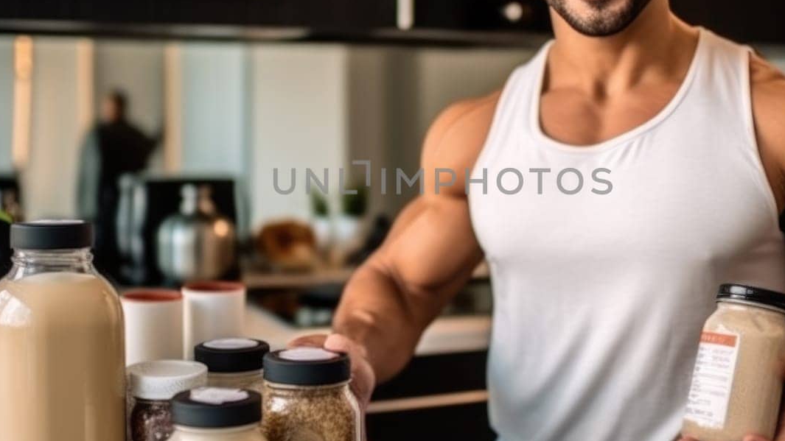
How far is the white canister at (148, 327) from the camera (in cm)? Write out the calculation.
Endpoints: (152, 288), (152, 361)
True span ≈ 7.6 cm
Span in the image = 361 − 288 = 73 px
Focal length ≈ 1190 px
Distance from the camera = focal length × true span / span in the image = 1190 × 7.6 / 73 = 123.9 cm
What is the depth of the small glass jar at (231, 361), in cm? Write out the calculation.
Endpoints: (193, 350), (269, 350)
True span ≈ 6.2 cm
Span in the image = 269 − 193 = 76 px
Distance from the camera = focal length × true span / span in the image = 1190 × 6.2 / 76 = 97.1 cm
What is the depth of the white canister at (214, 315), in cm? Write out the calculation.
Endpoints: (192, 282), (192, 358)
True span ≈ 8.3 cm
Span in the image = 358 − 282 = 76 px
Distance from the camera = focal length × true span / span in the image = 1190 × 8.3 / 76 = 130.0 cm
